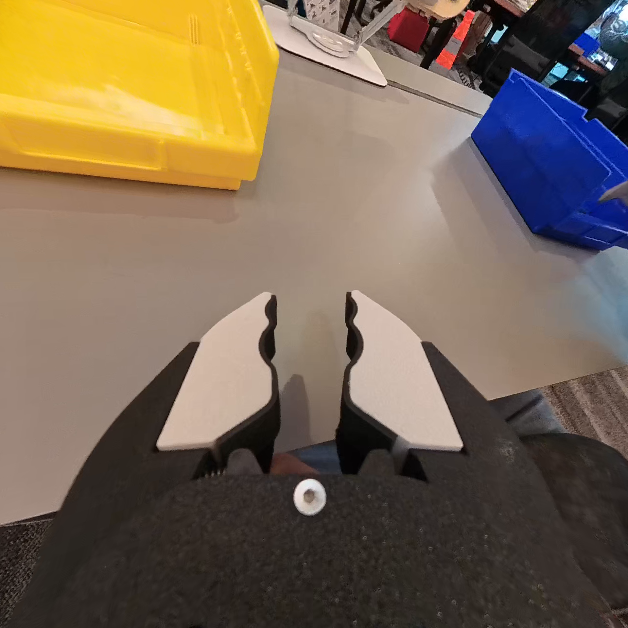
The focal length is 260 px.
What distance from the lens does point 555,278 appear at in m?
0.362

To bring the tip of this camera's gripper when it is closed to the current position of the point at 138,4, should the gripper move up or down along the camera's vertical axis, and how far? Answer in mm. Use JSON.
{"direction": "up", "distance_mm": 329}

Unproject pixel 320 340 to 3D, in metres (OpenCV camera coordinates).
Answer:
(0.005, 0.019, 0.194)

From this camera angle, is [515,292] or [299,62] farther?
[299,62]

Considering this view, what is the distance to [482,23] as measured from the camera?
309.2cm

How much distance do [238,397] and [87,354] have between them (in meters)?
0.122

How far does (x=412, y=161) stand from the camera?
38.4 cm

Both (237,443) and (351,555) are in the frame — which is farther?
(237,443)

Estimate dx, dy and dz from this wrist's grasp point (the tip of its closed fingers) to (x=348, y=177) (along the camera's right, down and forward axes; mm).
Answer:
(41, -151, 166)

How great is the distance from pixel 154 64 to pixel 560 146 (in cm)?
52.3

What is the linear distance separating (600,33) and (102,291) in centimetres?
451.5

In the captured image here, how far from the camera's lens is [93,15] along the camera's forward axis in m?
0.283

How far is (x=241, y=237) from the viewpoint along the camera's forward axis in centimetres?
21.4

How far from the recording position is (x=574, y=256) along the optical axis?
0.419 m

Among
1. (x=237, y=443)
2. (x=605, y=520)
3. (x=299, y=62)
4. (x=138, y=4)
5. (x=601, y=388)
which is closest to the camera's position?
(x=237, y=443)

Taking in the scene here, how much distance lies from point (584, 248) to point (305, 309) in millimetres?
539

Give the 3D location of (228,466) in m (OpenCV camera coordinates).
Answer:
(-0.018, 0.033, 0.057)

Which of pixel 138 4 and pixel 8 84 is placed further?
pixel 138 4

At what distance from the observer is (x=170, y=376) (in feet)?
0.260

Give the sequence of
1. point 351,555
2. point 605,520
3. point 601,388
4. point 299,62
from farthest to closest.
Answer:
point 601,388 → point 299,62 → point 605,520 → point 351,555

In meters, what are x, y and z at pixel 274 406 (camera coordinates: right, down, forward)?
(-0.011, 0.025, 0.072)

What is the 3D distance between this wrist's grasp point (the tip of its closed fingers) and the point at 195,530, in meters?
0.110

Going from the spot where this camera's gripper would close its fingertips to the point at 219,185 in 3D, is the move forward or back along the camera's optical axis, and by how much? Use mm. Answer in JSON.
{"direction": "forward", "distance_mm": 75}

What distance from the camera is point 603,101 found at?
241.6 cm

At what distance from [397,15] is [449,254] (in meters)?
4.741

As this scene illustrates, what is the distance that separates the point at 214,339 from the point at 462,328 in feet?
0.779

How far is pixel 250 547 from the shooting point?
0.141 ft
